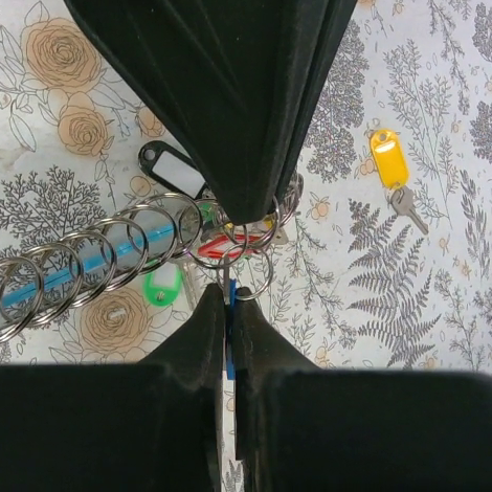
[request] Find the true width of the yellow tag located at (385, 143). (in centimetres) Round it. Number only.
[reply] 2
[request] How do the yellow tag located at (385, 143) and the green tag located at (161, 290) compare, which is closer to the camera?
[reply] green tag
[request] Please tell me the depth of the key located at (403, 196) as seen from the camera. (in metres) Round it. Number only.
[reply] 0.34
